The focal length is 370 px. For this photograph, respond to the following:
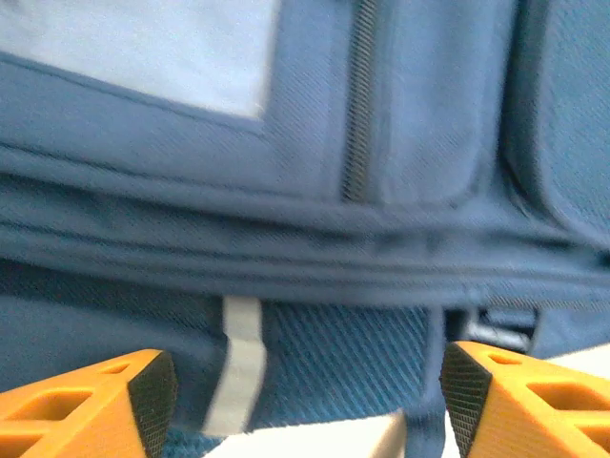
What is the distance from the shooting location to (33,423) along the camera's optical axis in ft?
0.20

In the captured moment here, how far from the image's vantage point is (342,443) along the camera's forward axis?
0.17m

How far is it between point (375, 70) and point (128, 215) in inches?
2.91

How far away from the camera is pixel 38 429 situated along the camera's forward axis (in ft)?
0.19

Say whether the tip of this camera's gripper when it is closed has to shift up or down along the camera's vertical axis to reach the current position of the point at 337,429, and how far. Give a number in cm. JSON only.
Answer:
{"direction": "down", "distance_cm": 5.9}

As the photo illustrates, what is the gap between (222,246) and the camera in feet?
0.31

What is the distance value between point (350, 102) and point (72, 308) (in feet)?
0.29

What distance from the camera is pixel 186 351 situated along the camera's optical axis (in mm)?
97

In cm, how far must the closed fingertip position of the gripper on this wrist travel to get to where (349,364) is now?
1.8

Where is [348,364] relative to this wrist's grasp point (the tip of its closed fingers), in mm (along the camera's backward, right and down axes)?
(-12, 13, 5)

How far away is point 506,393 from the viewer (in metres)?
0.07

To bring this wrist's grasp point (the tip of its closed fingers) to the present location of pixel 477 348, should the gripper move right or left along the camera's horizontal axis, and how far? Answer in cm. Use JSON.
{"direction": "right", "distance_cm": 3.9}

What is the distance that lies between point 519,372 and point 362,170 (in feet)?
0.19

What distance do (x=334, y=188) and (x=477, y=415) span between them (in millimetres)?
61

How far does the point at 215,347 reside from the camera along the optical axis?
9.8cm

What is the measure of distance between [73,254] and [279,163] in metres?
0.05

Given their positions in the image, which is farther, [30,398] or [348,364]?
[348,364]

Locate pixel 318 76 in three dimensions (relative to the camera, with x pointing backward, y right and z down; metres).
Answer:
(-0.097, 0.005, -0.039)

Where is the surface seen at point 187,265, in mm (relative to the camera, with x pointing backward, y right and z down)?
(-90, -28, 9)

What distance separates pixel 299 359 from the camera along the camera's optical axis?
103 mm

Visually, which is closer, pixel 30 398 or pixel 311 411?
pixel 30 398

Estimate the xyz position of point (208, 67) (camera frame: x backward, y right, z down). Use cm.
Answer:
(-9.3, -2.3, -4.0)

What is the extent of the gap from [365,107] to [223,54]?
0.04 metres

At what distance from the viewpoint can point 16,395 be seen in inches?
2.72
